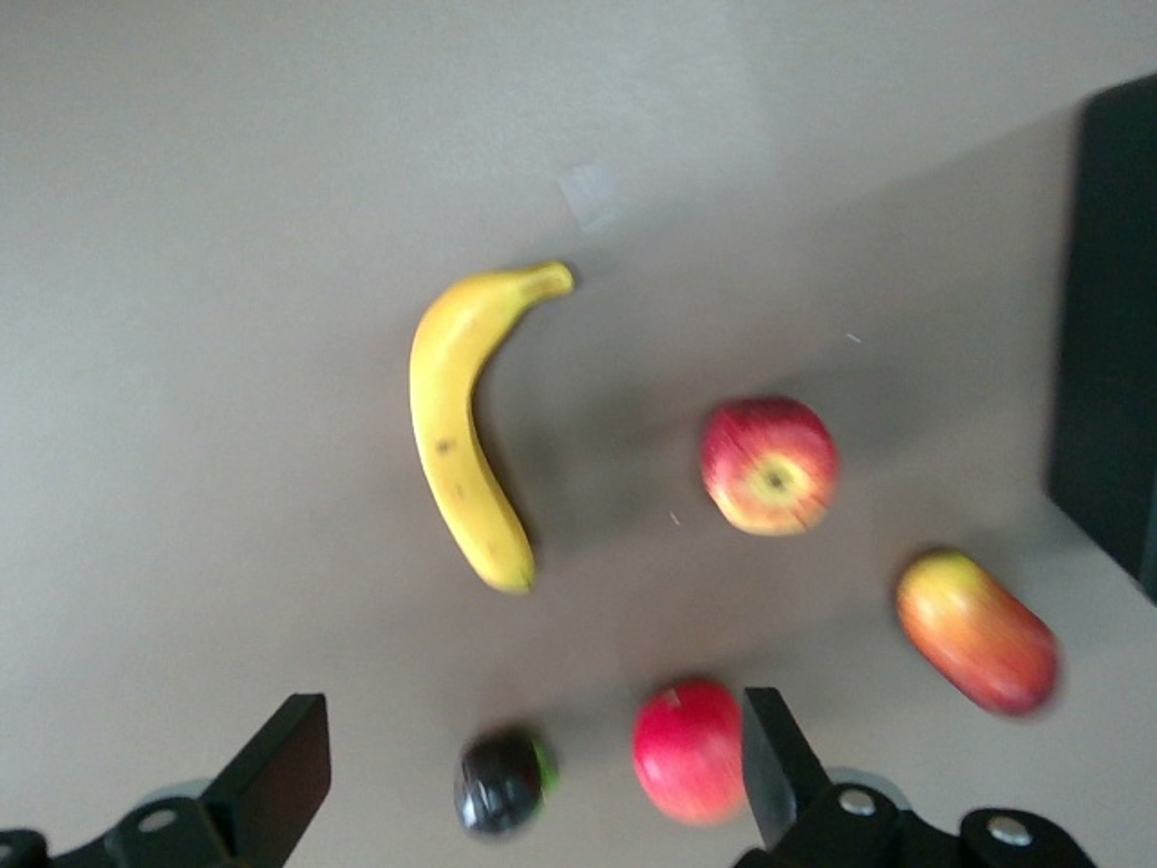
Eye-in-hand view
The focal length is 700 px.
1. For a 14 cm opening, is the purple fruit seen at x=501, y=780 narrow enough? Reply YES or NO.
YES
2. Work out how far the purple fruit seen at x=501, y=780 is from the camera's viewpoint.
approx. 0.439 m
